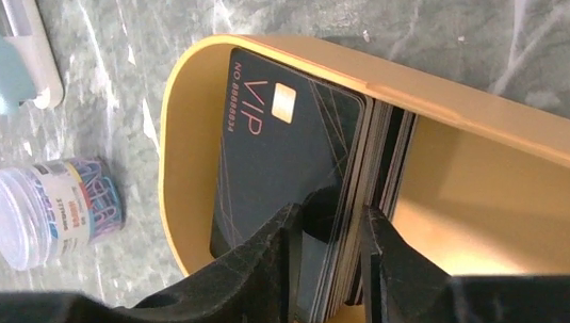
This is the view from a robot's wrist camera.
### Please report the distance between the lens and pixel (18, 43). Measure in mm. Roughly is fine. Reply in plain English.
In camera coordinates, pixel (18, 43) has a depth of 311 millimeters.

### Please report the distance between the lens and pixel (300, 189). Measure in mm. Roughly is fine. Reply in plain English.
In camera coordinates, pixel (300, 189) has a depth of 147 millimeters.

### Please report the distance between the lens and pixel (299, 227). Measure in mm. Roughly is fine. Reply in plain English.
In camera coordinates, pixel (299, 227) has a depth of 140 millimeters.

